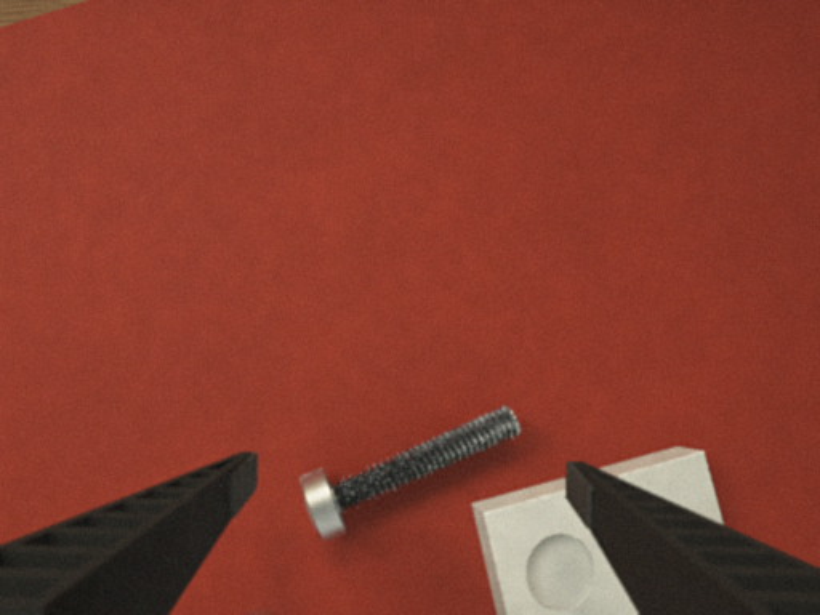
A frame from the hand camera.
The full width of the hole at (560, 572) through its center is 1.0 inches.
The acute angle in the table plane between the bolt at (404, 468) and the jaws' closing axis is 24°.
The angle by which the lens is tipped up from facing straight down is 12°.
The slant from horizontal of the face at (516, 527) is 0°.
